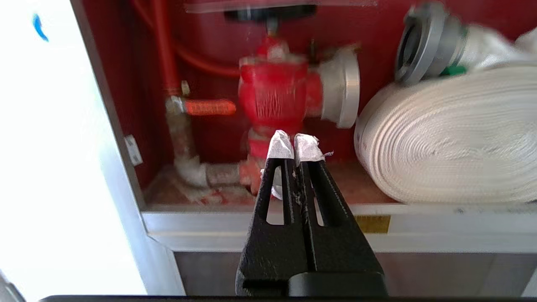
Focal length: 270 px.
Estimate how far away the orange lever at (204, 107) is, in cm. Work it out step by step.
Real size ≈ 7.2 cm
Endpoints: (184, 107), (235, 107)
Size in pixels = 235 - 184 = 51 px
Distance from the camera = focal length × real size / size in pixels = 270 × 7.2 / 51 = 38.1 cm
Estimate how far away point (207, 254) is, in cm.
41.7
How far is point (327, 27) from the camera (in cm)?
39.5
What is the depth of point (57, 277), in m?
0.817
